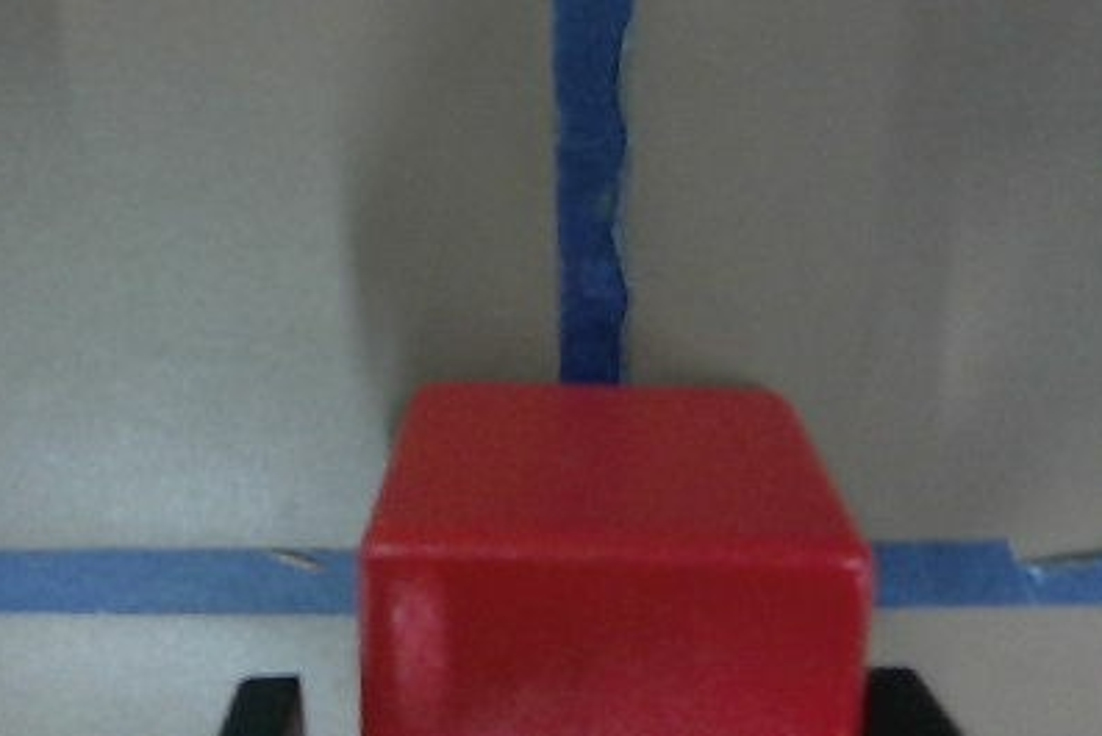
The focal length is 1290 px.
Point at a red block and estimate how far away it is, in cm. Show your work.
Location: (617, 579)
Opposite edges: (365, 659), (861, 659)
Apparent span = 861 - 365 = 496 px
Physical span ≈ 4.8 cm
Distance from the camera = focal length × physical span / apparent span = 1290 × 4.8 / 496 = 12.5 cm
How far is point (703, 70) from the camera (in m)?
0.159
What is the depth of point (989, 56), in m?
0.156
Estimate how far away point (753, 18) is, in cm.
15.7
